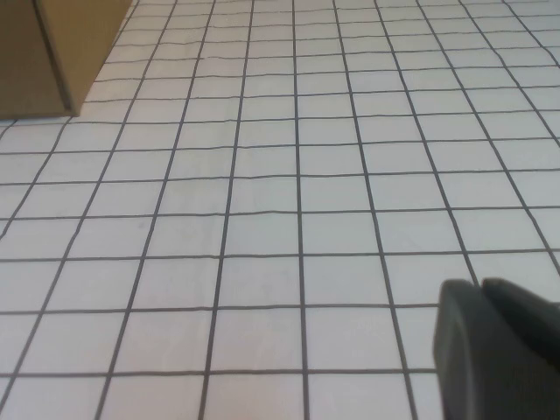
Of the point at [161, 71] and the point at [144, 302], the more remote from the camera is the point at [161, 71].
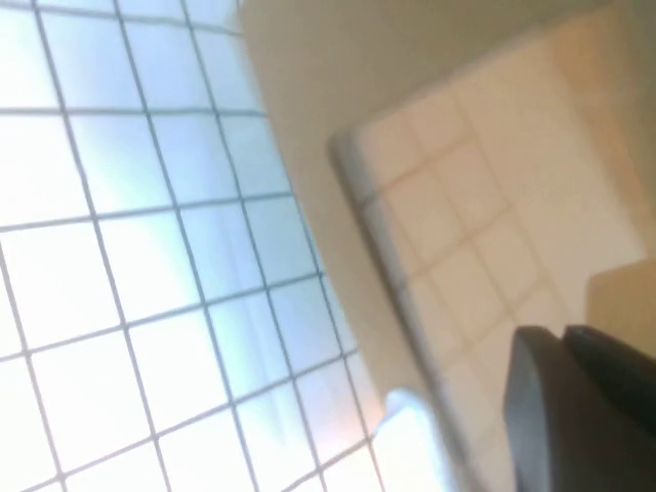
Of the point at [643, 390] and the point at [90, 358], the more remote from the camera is the point at [90, 358].
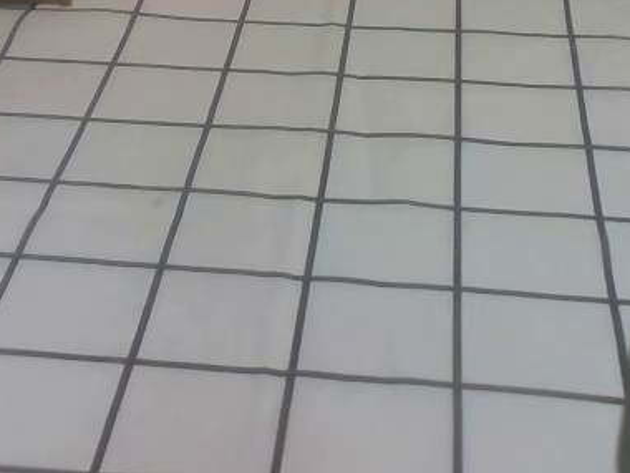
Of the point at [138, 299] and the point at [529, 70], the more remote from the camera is the point at [529, 70].
